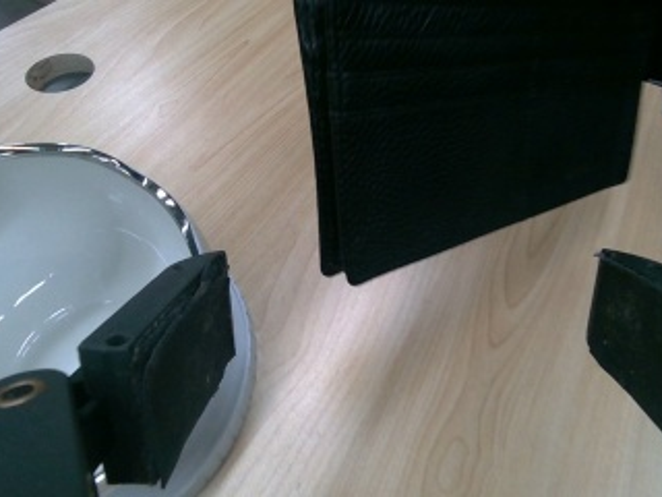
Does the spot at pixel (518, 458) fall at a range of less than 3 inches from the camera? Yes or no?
no

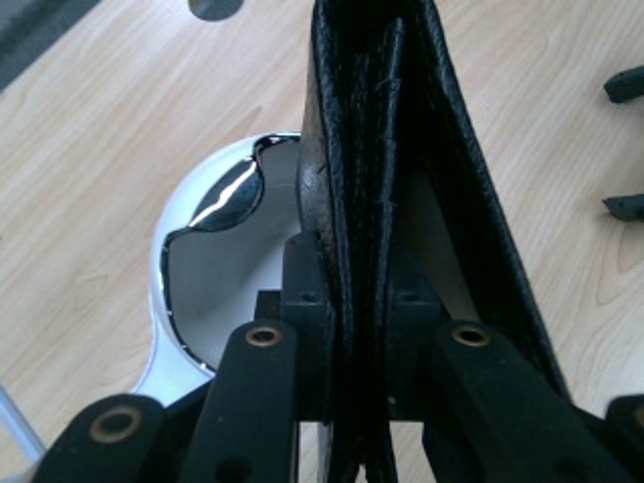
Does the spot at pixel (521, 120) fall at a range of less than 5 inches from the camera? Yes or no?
no

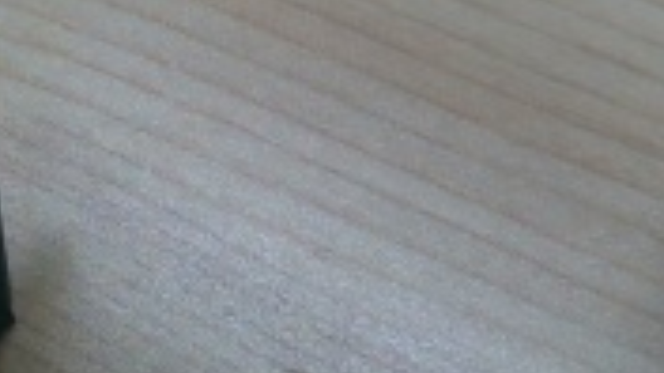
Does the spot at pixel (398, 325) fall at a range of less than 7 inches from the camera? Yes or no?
yes

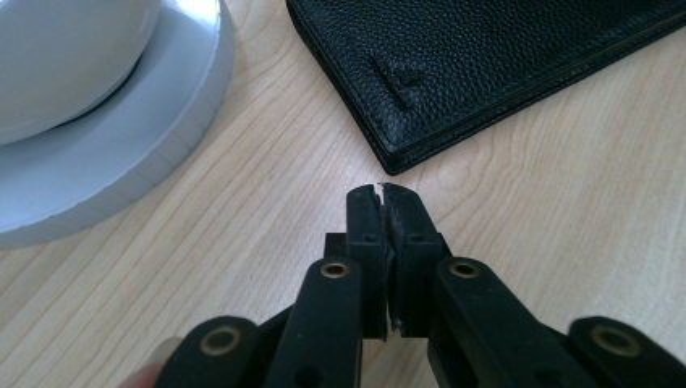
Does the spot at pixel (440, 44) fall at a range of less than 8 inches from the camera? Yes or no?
yes

